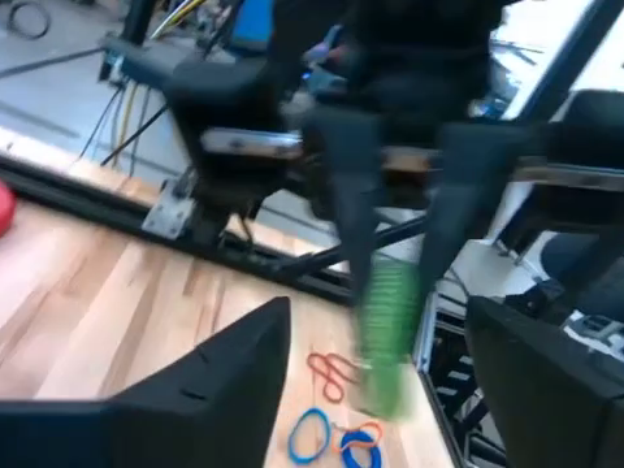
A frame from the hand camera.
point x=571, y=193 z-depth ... 16.8 cm
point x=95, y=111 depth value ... 321.2 cm
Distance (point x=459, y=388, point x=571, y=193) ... 73.1 cm
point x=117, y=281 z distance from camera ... 52.7 cm
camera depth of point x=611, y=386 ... 5.9 cm
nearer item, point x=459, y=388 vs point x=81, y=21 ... point x=459, y=388
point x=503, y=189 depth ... 14.4 cm
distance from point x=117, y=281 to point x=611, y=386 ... 54.7 cm
